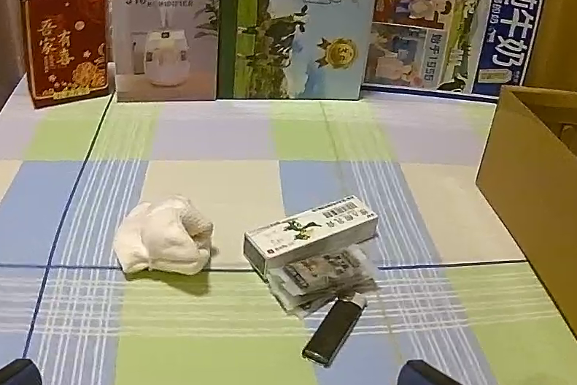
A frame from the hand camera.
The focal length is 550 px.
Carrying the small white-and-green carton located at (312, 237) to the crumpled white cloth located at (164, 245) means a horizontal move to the left in the frame.
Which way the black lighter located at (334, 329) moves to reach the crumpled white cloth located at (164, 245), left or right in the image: left.
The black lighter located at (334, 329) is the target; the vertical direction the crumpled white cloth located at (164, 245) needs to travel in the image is down.
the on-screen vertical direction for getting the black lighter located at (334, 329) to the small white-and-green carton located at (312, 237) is up
